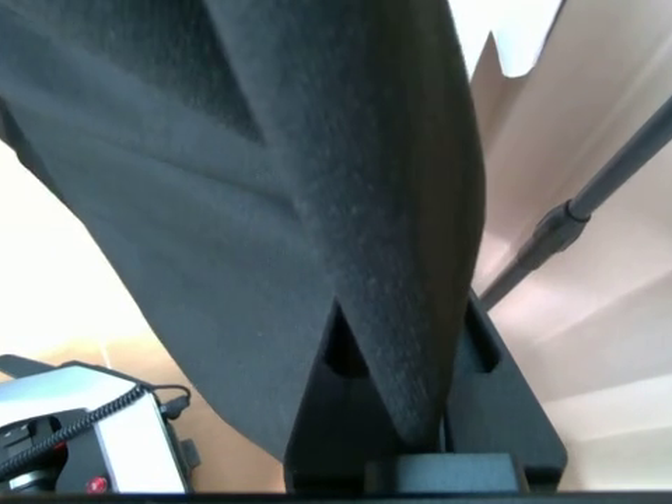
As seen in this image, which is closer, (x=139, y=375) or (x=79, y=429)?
(x=79, y=429)

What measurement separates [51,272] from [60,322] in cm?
14.4

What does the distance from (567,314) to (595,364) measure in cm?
10.6

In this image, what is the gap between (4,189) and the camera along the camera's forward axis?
1282mm

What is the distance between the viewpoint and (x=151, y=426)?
0.82 m

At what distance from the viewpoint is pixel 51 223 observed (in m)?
1.25

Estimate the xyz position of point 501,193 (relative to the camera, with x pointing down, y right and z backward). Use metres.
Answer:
(-0.106, 0.304, -0.812)

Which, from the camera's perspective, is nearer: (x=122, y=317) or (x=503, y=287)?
(x=503, y=287)

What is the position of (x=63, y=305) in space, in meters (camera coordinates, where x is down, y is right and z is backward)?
(0.134, -0.678, -1.158)

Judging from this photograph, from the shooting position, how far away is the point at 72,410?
2.686ft

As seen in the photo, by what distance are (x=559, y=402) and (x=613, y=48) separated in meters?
0.70

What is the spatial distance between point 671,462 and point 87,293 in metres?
1.30

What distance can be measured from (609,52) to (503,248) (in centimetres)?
47.4

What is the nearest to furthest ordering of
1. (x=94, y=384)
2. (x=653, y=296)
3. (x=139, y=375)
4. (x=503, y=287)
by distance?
(x=503, y=287), (x=653, y=296), (x=94, y=384), (x=139, y=375)

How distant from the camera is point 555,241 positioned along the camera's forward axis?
383mm

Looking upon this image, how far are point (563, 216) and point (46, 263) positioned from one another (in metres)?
1.26

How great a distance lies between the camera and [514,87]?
2.025 ft

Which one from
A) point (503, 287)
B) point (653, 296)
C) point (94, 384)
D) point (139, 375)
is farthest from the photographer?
point (139, 375)

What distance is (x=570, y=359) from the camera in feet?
2.81

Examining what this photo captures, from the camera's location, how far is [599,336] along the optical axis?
770 millimetres

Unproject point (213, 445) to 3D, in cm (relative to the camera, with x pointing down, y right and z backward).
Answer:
(44.2, -27.7, -104.3)

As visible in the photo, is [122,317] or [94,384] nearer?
[94,384]

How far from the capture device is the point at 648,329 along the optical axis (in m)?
0.65
